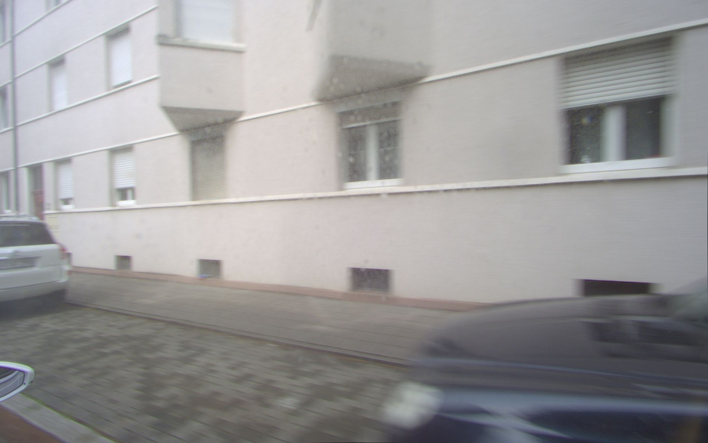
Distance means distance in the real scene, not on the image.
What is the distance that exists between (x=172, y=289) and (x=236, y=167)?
2.84m

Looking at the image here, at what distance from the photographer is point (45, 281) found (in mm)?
6274

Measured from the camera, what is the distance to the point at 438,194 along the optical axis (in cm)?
553

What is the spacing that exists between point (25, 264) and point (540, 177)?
320 inches

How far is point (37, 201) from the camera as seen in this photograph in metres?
12.6

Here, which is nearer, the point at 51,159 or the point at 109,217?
the point at 109,217

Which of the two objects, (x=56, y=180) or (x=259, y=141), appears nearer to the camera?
(x=259, y=141)

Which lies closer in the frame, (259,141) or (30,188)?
(259,141)

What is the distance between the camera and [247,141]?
7.46 metres

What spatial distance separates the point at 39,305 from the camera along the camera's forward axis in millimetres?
6958

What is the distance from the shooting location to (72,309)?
6.66m

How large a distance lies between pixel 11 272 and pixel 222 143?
4184mm

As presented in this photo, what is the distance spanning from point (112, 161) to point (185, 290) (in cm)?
501

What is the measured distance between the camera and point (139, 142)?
9.25 metres

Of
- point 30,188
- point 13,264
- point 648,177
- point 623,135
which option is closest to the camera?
point 648,177

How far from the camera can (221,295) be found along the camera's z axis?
7067mm

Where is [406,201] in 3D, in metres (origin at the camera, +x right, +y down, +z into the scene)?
(0.83, -0.41, 5.79)

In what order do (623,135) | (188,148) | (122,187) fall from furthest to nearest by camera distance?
(122,187) → (188,148) → (623,135)

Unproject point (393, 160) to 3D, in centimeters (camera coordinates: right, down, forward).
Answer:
(71, -118, 651)

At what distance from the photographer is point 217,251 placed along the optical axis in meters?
7.93

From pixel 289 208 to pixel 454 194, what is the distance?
10.3 ft

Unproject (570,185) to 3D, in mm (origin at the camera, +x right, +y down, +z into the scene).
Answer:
(2796, -536, 4692)

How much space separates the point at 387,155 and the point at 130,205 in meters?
7.13
